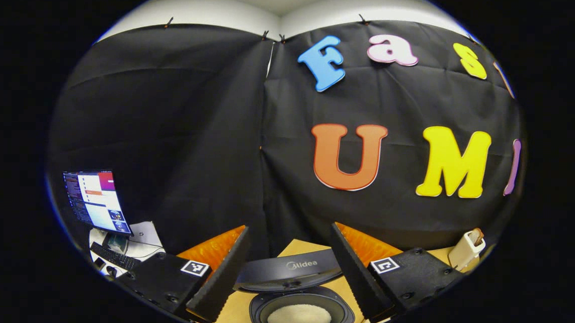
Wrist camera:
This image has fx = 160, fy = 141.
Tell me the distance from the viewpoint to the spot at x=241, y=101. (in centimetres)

74.0cm

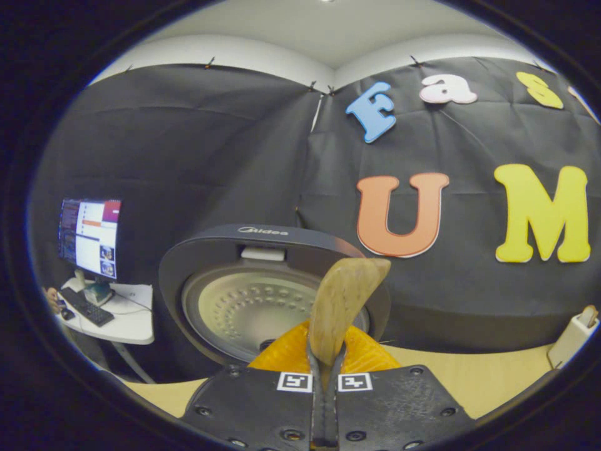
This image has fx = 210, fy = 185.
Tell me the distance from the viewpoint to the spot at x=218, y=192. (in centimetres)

92.2cm

